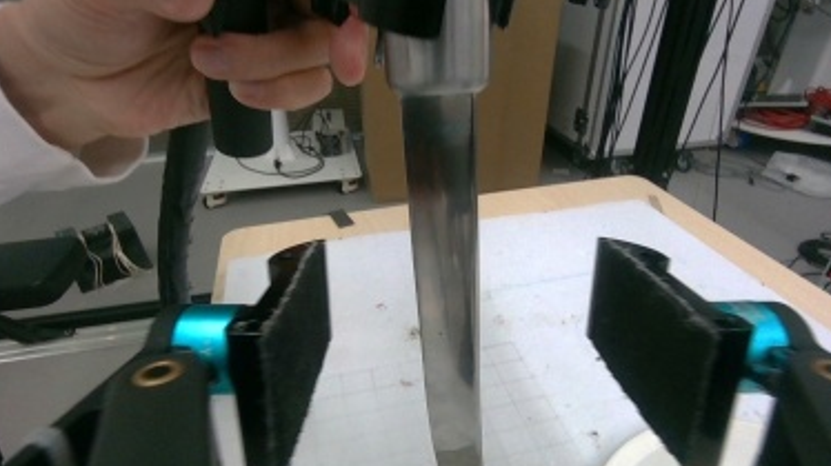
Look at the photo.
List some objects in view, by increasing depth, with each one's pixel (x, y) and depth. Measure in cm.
- white wheeled cart: [323, 152]; 223.2 cm
- red cable: [772, 118]; 237.5 cm

